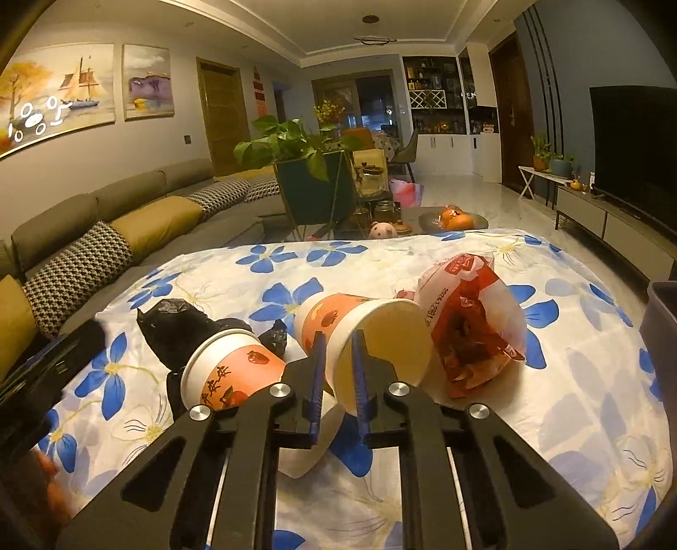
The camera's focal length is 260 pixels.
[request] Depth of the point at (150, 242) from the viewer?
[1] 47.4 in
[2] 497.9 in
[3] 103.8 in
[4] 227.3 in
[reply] [1] 47.4 in
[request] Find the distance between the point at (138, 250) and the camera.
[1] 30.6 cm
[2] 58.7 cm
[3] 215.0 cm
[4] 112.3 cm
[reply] [4] 112.3 cm
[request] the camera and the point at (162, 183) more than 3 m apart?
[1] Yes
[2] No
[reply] [2] No
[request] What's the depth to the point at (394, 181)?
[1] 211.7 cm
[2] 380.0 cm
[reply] [1] 211.7 cm
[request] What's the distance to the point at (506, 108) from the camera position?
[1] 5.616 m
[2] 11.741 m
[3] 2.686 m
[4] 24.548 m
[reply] [3] 2.686 m
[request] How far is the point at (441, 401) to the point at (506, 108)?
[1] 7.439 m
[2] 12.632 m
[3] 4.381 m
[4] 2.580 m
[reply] [3] 4.381 m
